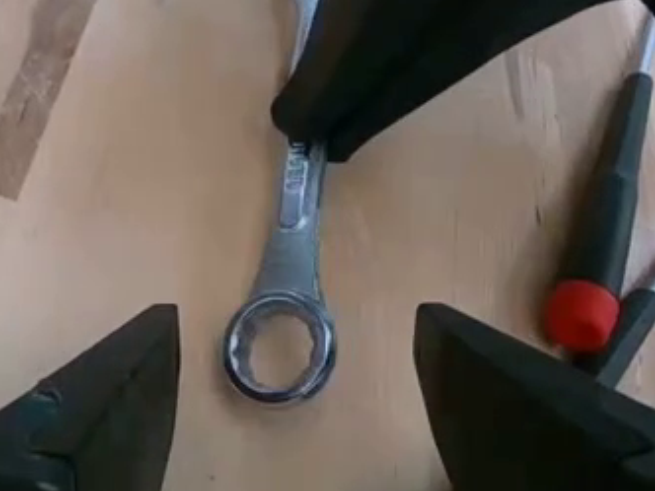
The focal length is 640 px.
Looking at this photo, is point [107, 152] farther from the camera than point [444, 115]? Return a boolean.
False
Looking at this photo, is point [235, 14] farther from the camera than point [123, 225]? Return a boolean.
True
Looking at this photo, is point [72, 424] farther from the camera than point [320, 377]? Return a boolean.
False
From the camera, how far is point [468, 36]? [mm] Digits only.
132
